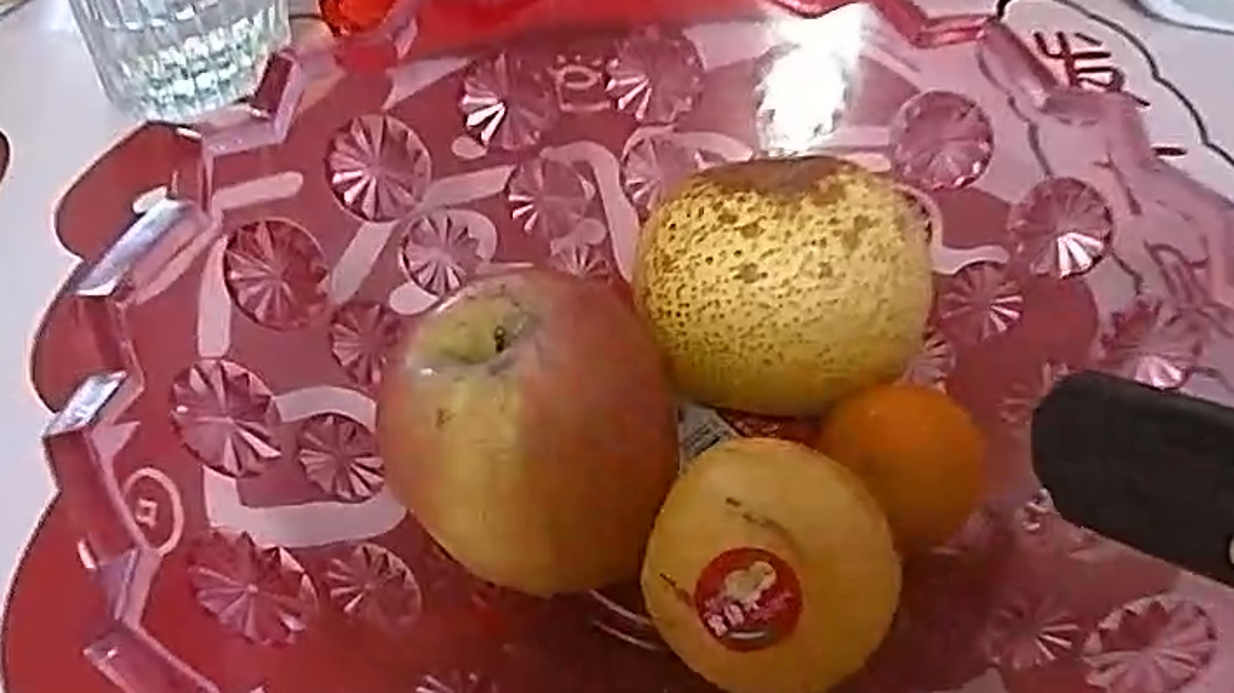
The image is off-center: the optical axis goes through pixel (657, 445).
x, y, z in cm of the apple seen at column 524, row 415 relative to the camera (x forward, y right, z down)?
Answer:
20.7, -2.6, -0.8
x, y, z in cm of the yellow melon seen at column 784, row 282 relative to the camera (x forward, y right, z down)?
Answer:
23.3, 2.8, -3.9
